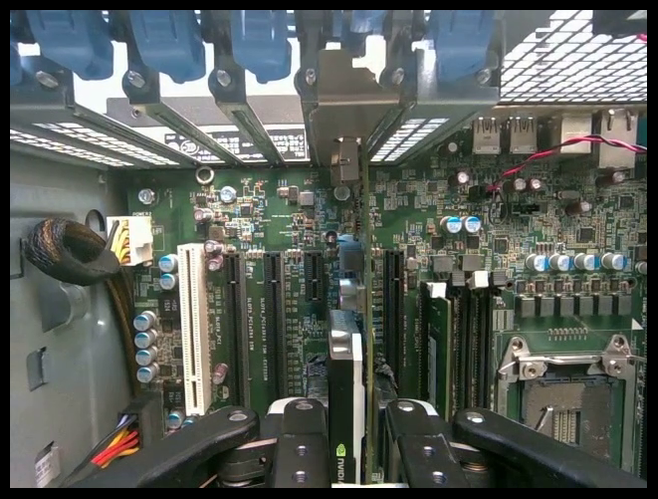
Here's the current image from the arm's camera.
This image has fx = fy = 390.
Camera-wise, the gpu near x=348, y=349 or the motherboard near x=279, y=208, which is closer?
the gpu
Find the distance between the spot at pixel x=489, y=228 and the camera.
roughly 8.0 inches
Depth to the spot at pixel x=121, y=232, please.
roughly 7.0 inches
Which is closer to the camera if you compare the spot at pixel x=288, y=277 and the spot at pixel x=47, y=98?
the spot at pixel x=47, y=98
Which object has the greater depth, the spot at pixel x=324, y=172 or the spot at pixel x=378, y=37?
the spot at pixel x=324, y=172
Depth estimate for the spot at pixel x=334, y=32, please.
roughly 3.5 inches
